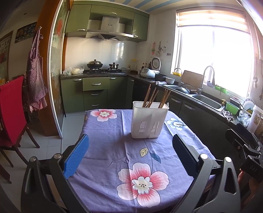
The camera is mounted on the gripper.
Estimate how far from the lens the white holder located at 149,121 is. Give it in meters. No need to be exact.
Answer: 0.40 meters
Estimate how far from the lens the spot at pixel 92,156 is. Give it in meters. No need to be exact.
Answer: 0.32 meters
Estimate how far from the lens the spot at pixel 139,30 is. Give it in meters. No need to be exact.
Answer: 1.76 meters
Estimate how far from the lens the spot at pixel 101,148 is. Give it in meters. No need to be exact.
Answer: 0.36 meters
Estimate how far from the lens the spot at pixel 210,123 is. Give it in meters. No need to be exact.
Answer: 0.67 meters
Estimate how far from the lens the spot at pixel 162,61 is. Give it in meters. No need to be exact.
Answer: 1.76 meters
